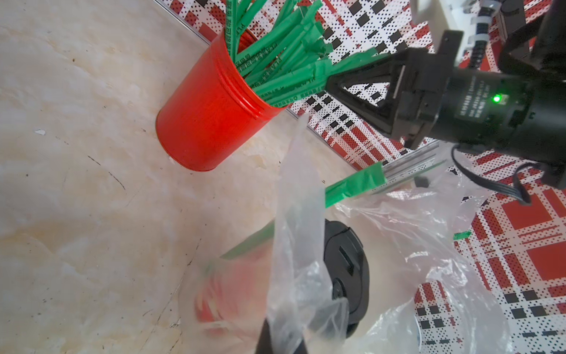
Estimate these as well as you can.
> Roughly how far is point [540, 137] from point [167, 170] in the actual scene, in mm? Just the number.
359
> At what distance from the camera does point [29, 316] appear, in mm? Just the number.
180
> Report the depth value at point [314, 150]. [mm] Just the number.
662
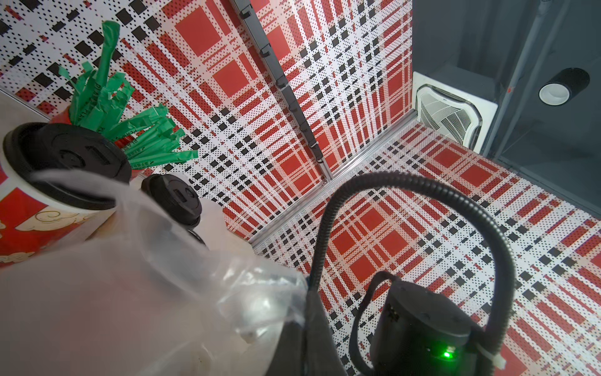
> Roughly how far is point [440, 283] from point [360, 28] in the actual scene, in mm? Just the number.
764
> At what distance from the camera does point [440, 283] appear, in mm? Just the number.
640
> Report the depth value at point [81, 170]. [mm] Just the number.
178
